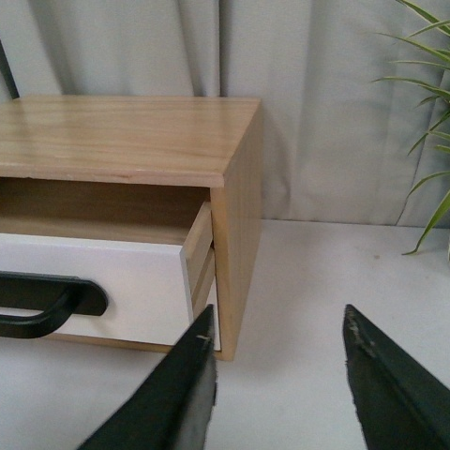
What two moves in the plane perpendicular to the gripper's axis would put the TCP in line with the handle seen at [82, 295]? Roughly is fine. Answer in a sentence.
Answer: Move 107 millimetres to the left and 81 millimetres down.
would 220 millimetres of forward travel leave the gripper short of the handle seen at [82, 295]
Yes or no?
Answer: No.
